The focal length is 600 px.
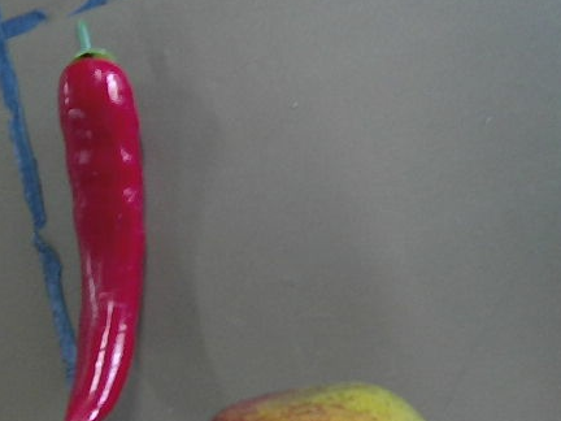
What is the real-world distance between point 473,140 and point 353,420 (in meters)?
0.170

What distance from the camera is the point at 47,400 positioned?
0.912 ft

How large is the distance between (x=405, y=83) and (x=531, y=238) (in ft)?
0.300

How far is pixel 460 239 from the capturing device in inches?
10.80

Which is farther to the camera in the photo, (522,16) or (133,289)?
(522,16)

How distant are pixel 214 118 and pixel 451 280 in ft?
0.440

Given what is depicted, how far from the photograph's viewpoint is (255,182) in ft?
0.936

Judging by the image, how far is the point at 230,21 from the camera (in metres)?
0.298

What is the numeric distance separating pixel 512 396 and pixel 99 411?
176mm

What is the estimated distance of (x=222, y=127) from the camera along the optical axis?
0.290 m

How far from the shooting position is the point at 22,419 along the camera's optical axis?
27.8cm

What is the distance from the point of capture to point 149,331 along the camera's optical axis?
279mm

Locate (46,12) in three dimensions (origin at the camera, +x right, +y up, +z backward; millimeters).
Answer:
(-120, 101, -307)

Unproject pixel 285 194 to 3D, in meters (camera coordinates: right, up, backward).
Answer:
(0.002, 0.008, -0.284)

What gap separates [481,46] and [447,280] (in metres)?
0.112

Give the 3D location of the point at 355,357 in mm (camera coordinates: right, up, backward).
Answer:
(34, -66, -270)

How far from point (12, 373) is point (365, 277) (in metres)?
0.173

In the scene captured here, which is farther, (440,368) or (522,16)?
(522,16)

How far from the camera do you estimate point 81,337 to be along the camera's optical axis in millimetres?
257

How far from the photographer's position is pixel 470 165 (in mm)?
279
